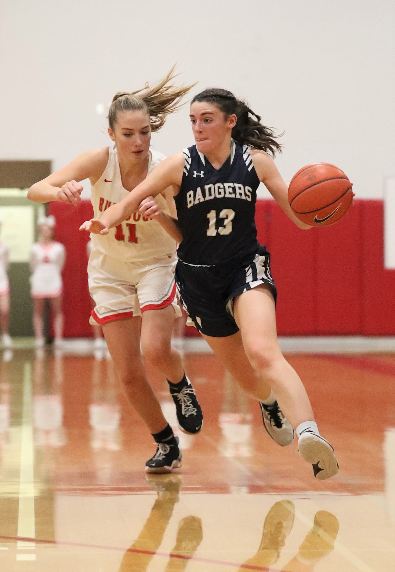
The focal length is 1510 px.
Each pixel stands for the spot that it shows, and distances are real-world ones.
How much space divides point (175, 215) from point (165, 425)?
40.8 inches

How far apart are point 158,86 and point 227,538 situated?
285 cm

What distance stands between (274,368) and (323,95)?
52.1 feet

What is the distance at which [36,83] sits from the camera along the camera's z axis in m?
20.3

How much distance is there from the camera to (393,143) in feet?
69.3

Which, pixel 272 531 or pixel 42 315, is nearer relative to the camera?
pixel 272 531

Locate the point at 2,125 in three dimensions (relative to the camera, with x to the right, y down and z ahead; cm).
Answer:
(-260, -215, 2022)

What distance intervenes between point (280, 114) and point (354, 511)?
15759 millimetres

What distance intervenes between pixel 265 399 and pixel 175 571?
2533 millimetres

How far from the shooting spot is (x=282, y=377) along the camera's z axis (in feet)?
17.4

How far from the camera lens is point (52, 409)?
1032cm

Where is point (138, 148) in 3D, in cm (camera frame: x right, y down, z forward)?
(-25, -59, 650)

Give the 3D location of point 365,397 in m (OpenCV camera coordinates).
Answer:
(1.25, 0.83, 11.26)

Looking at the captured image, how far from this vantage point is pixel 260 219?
20.1 m

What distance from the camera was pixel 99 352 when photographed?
19094mm

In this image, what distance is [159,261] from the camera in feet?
22.8

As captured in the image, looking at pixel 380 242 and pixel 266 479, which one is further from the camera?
pixel 380 242

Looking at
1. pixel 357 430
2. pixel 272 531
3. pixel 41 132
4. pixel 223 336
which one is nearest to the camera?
pixel 272 531

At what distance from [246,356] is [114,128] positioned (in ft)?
3.93

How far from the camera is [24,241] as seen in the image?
890 inches

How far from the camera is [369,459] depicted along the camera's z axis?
7199mm

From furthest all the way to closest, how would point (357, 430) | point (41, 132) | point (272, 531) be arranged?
point (41, 132) → point (357, 430) → point (272, 531)

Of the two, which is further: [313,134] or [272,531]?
[313,134]
